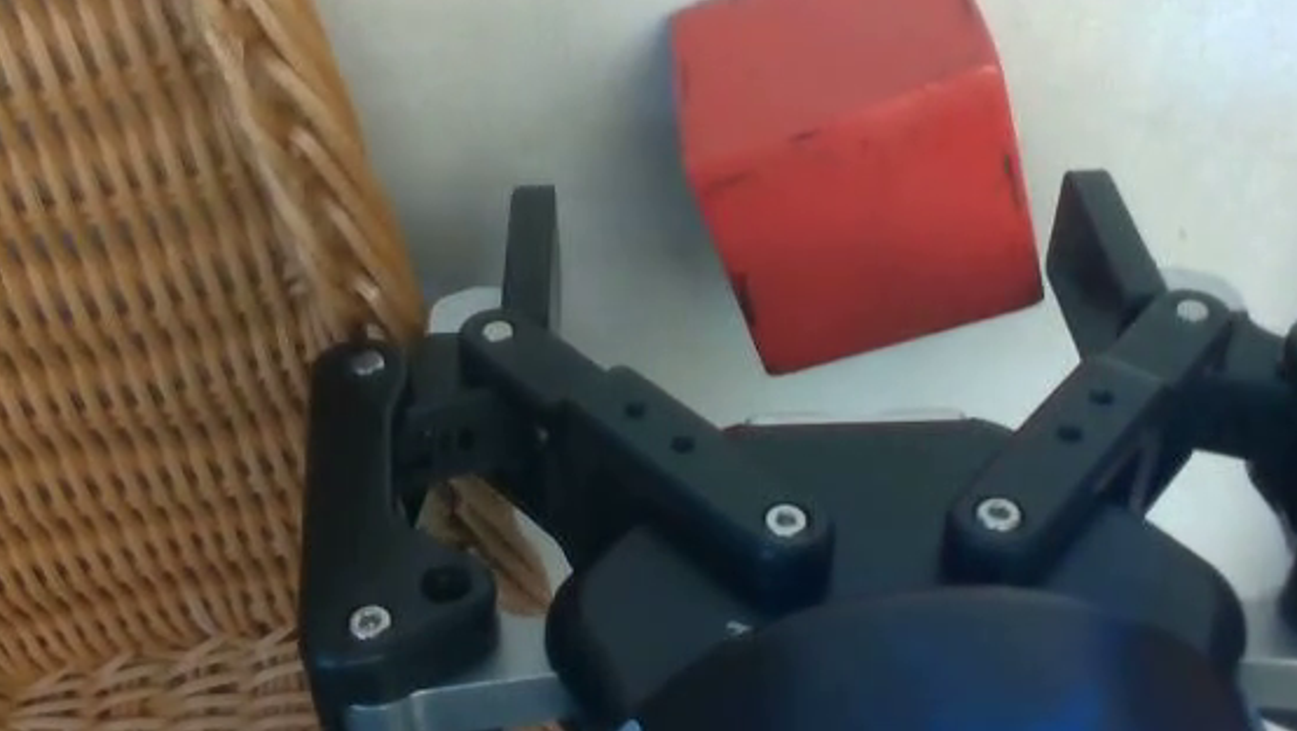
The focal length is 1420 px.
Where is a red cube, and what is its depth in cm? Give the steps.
Pixel: (851, 155)
Edge pixels: (701, 207), (1007, 105)
Size in the image = sqrt((1007 - 701)^2 + (207 - 105)^2) = 323 px
Real size ≈ 4.7 cm
Depth = focal length * real size / size in the image = 1420 * 4.7 / 323 = 20.7 cm
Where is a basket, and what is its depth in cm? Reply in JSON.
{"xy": [139, 216], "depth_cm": 26.1}
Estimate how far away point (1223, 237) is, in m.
0.28
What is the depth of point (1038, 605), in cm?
11.9
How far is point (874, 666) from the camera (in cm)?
11.4
